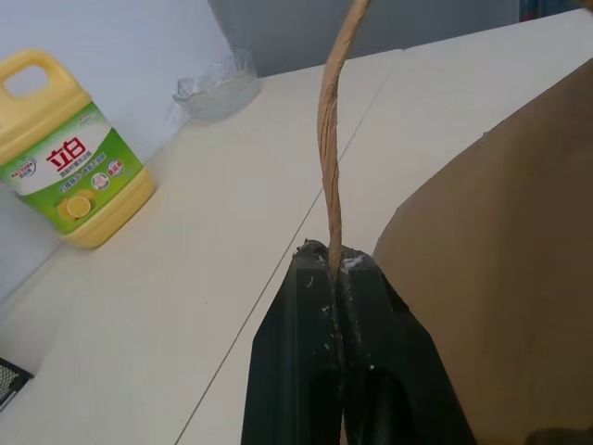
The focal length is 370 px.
Compared with the surface at (208, 67), is the surface at (75, 73) closer to the camera?

Yes.

does the surface at (195, 409) sit closer to the lens than the surface at (34, 255) does

Yes.

The surface at (75, 73) to the surface at (51, 115), how far? (Unit: inches)

6.6

How far away from the viewer does the surface at (51, 115) sit? (Unit: inches)

16.3

